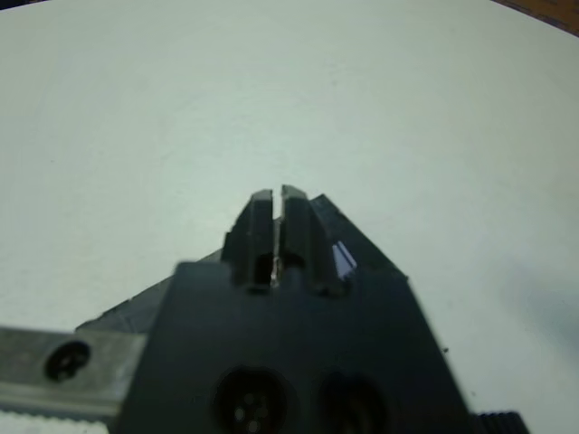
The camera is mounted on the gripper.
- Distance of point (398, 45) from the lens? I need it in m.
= 0.320
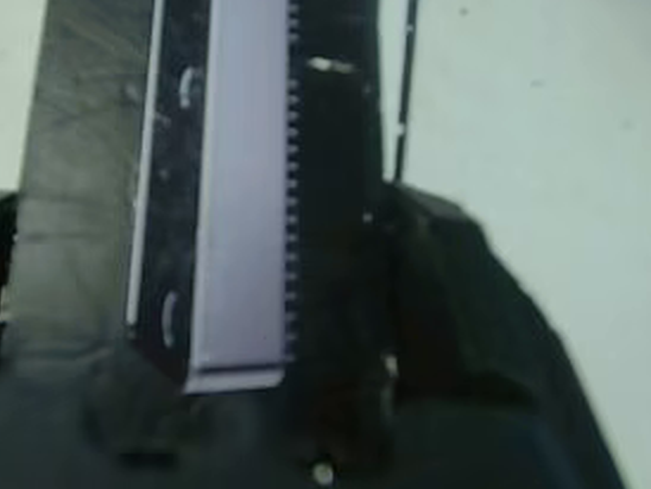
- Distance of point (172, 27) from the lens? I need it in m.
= 0.106
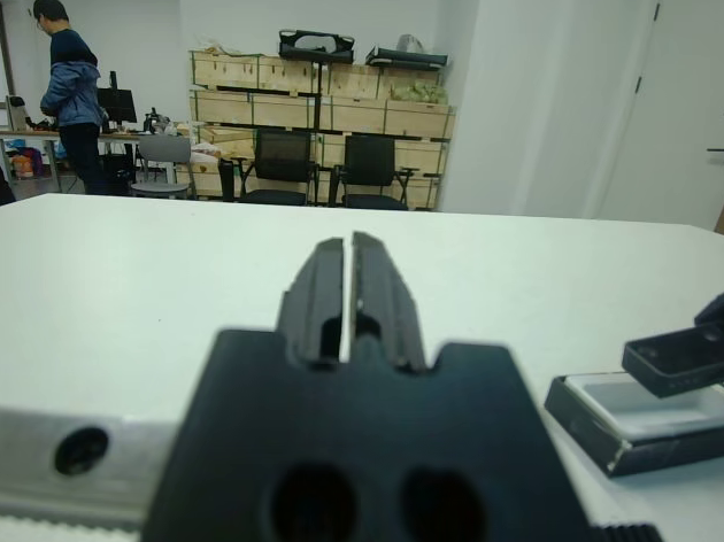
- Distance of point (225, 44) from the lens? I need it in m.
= 3.301
